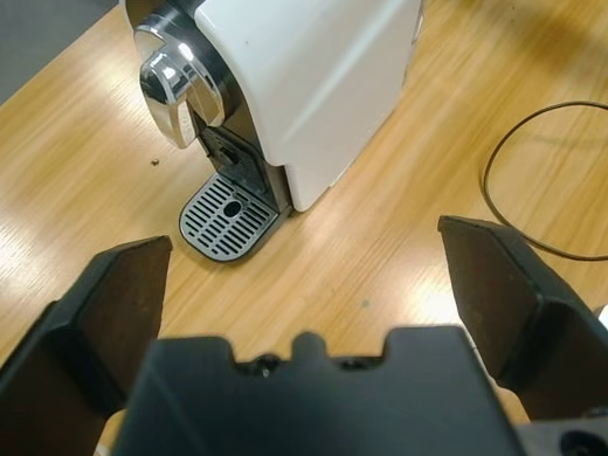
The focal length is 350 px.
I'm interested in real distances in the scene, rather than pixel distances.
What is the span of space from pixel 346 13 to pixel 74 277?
0.34 metres

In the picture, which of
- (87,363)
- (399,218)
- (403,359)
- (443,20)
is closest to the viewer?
(403,359)

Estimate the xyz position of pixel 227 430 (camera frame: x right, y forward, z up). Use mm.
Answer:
(-10, 44, -27)

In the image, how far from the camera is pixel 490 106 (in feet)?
1.31

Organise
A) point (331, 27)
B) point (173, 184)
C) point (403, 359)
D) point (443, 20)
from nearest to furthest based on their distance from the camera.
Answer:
point (403, 359) → point (331, 27) → point (173, 184) → point (443, 20)

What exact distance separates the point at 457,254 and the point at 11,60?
7.345ft

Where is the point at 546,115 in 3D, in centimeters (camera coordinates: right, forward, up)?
(26.4, 38.7, 12.2)

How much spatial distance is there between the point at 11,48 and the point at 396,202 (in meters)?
2.16

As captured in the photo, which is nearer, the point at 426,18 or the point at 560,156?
the point at 560,156

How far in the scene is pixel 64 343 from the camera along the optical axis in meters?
0.07

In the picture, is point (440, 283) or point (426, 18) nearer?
point (440, 283)

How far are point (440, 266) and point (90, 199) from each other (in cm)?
37.9

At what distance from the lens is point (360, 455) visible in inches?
1.61

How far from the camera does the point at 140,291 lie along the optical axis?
3.93 inches

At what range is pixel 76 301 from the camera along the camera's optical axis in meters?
0.08

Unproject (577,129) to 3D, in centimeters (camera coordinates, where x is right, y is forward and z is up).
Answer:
(29.2, 37.7, 10.5)

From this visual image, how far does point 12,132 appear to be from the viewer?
44.2cm

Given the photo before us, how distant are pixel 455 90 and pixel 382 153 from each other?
0.12 metres

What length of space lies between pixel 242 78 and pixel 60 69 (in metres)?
0.43

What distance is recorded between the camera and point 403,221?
0.35 meters

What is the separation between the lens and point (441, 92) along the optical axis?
41.1 centimetres

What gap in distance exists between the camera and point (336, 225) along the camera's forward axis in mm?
356

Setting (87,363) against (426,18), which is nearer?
(87,363)
